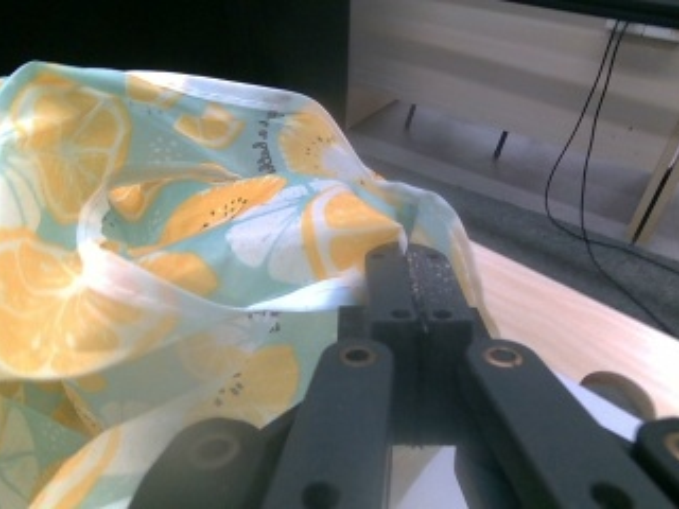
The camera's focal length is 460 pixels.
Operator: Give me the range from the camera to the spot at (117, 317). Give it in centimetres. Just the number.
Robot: 11.6
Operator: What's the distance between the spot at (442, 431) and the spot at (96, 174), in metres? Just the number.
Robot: 0.135
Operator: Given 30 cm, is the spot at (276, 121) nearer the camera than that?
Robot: Yes
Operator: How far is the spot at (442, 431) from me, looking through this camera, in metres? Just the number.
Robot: 0.080
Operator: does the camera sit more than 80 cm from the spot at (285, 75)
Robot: Yes
